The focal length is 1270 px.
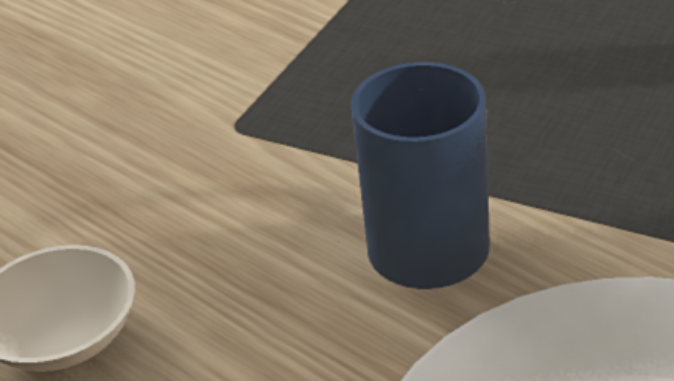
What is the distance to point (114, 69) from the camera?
2.835 ft

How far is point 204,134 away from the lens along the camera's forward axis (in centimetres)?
79.7

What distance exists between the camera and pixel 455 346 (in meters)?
0.616

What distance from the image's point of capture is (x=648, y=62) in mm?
810

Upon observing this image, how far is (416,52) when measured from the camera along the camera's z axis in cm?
84.5

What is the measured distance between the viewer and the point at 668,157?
2.408 ft

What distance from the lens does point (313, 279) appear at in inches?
27.02

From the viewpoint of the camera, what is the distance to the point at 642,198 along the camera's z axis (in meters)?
0.709
